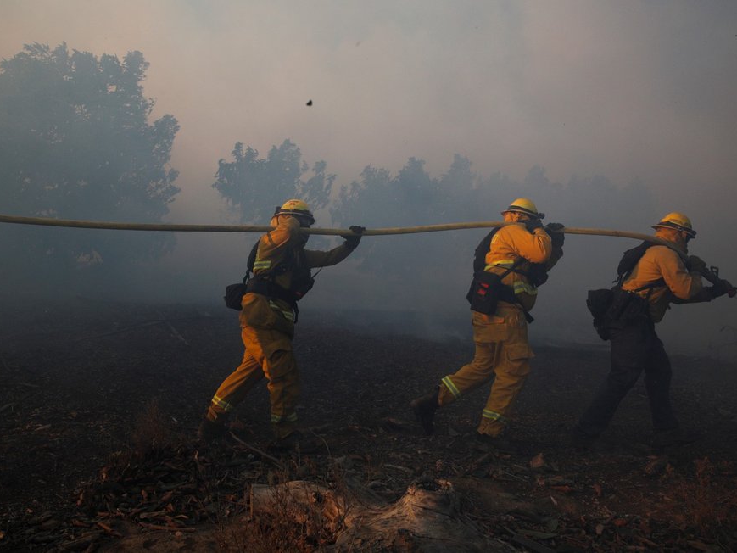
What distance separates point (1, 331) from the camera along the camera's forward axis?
924 centimetres

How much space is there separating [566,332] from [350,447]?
43.1ft

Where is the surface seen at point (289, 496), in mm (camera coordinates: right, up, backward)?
(-445, -1244, -2832)

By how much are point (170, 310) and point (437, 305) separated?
534 inches

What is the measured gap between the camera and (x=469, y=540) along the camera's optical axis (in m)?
2.26

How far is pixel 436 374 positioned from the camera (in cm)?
706

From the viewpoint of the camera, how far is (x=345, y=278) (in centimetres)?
2897

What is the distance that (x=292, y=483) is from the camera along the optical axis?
3039 millimetres

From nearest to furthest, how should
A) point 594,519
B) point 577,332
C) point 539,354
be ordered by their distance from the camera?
point 594,519, point 539,354, point 577,332

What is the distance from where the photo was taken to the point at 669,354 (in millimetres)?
11860

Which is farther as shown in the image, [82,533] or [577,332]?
[577,332]

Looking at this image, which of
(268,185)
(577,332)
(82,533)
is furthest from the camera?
(268,185)

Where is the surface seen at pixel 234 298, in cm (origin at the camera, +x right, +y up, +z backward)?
(-127, -21, -476)

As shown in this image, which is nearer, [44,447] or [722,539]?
[722,539]

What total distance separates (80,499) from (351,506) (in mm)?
1759

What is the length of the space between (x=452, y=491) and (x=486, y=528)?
34cm

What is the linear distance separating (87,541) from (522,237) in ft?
13.5

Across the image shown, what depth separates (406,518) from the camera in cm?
236

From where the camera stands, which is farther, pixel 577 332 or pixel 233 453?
pixel 577 332

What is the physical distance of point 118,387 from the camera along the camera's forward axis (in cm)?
567

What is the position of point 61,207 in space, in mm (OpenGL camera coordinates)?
(-10430, 2347, -17042)

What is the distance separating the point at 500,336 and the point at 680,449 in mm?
1968

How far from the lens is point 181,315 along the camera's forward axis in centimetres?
1108
